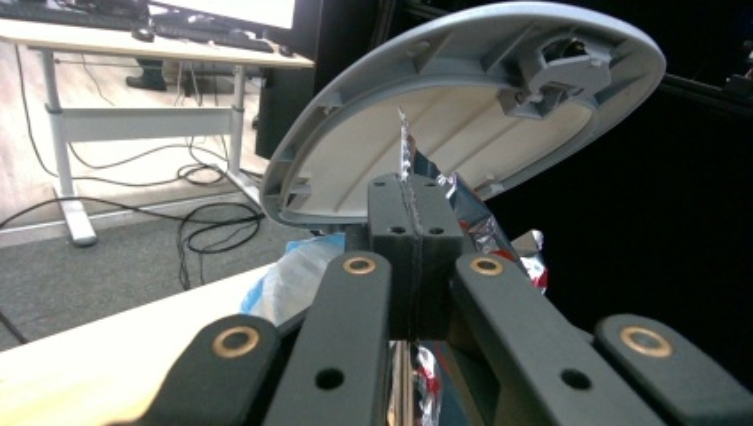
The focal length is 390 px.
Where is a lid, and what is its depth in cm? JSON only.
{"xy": [514, 78], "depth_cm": 15.6}
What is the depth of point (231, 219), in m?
1.798
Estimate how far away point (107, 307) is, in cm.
123.6
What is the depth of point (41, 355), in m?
0.404
